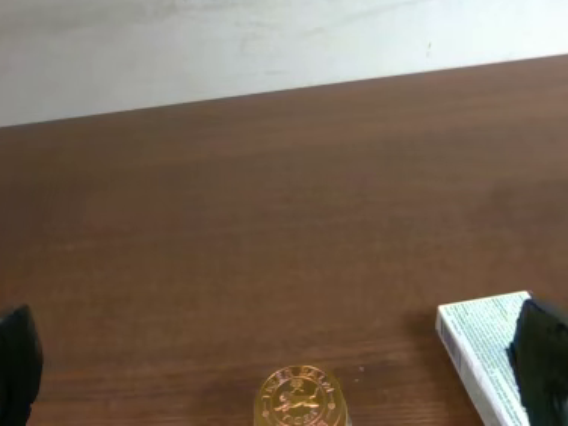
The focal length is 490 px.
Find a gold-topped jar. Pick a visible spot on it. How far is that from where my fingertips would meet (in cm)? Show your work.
Where the fingertips would meet: pixel (277, 329), depth ≈ 9.5 cm
Gold-topped jar: pixel (301, 395), depth ≈ 20.7 cm
Forward = object depth − fingertip depth = 20.7 − 9.5 = 11.2 cm
Right of the fingertips ≈ 0.9 cm
Down from the fingertips ≈ 6.8 cm
Straight-line distance = √(forward² + right² + down²) = √(11.2² + 0.9² + 6.8²) = 13.1 cm
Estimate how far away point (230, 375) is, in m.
0.280
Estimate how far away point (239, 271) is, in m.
0.354
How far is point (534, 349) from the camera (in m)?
0.088
